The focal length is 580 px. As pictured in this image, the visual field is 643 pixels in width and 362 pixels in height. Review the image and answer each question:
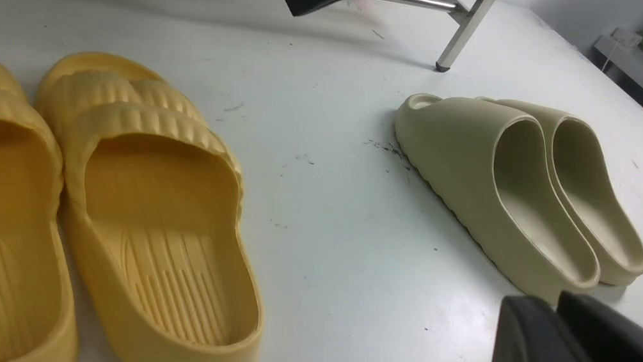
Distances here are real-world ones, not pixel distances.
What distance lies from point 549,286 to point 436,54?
15.82 inches

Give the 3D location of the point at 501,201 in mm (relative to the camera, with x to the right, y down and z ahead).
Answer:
(147, 17, 471)

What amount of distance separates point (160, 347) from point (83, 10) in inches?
13.22

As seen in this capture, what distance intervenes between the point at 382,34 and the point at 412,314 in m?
0.444

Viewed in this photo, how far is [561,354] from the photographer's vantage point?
0.093m

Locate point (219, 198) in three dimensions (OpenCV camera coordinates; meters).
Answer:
(-0.063, 0.011, 0.356)

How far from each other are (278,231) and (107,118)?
13.8 centimetres

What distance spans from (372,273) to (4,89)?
0.250m

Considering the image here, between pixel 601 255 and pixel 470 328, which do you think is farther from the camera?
pixel 601 255

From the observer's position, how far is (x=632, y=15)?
140.8 centimetres

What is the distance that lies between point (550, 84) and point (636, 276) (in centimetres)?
43.5

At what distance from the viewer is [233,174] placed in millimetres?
342

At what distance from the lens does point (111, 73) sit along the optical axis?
1.169ft

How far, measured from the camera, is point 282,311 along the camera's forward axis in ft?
1.130

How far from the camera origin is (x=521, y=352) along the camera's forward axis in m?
0.097

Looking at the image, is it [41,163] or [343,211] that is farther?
[343,211]

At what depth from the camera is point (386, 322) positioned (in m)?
0.373

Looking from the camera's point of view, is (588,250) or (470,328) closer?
(470,328)

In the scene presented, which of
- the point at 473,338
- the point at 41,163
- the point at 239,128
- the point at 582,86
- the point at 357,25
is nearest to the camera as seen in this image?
the point at 41,163

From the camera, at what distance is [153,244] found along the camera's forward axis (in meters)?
0.322

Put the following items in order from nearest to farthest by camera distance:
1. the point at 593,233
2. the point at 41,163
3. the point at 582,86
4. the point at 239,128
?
1. the point at 41,163
2. the point at 239,128
3. the point at 593,233
4. the point at 582,86

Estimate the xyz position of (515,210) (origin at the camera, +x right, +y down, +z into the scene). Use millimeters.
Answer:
(173, 26, 512)

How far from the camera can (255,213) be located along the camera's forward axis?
39.7 centimetres
